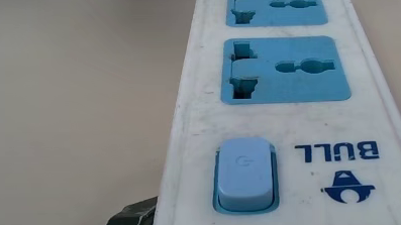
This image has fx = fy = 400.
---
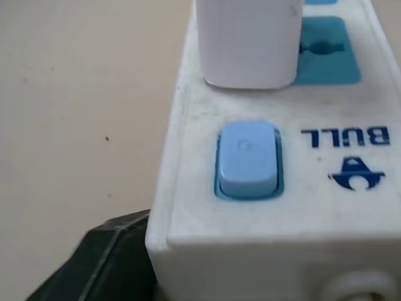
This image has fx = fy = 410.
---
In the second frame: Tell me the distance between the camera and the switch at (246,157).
approx. 7.7 centimetres
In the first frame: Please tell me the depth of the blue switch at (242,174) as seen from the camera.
approx. 7.5 centimetres
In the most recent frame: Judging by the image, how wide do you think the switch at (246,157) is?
approx. 1.2 centimetres
